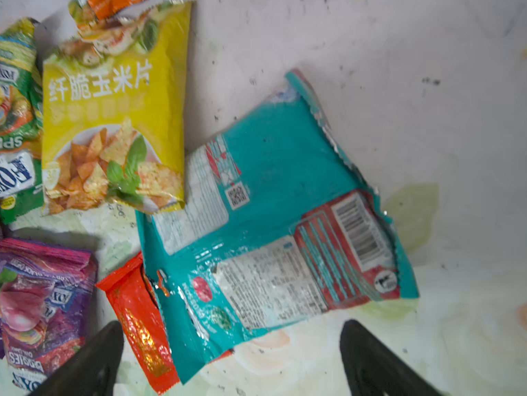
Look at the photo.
The red packet located at (142,314) sits 4.9 in from the gripper's fingertips.
